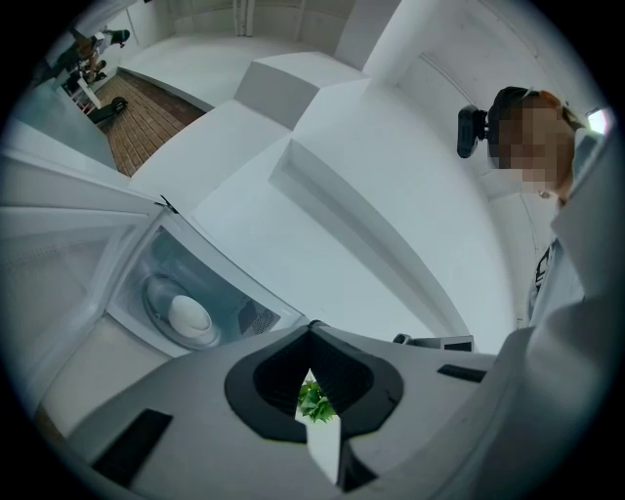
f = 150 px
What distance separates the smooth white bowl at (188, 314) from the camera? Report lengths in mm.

Approximately 230 millimeters.

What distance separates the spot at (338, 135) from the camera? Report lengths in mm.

Approximately 561 millimeters.

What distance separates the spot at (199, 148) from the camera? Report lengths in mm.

Approximately 392 millimeters.

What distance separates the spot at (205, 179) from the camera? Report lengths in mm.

Approximately 386 millimeters.

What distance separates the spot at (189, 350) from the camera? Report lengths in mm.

Approximately 205 millimeters.

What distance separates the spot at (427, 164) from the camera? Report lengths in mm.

Approximately 704 millimeters.

